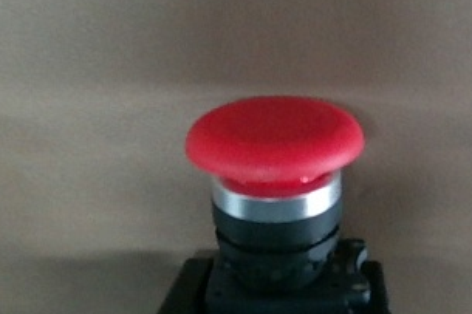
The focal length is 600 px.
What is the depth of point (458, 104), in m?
0.149
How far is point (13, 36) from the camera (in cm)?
14.8
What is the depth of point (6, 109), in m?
0.152
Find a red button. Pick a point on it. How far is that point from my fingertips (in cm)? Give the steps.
Where the fingertips would meet: at (286, 297), depth: about 16.4 cm
Red button: at (276, 146), depth: about 12.6 cm
Forward = object depth - fingertip depth = 12.6 - 16.4 = -3.8 cm
Right of the fingertips: about 0.0 cm
Down from the fingertips: about -4.6 cm
Distance = sqrt(forward^2 + right^2 + down^2) = sqrt((-3.8)^2 + 0.0^2 + (-4.6)^2) = 6.0 cm
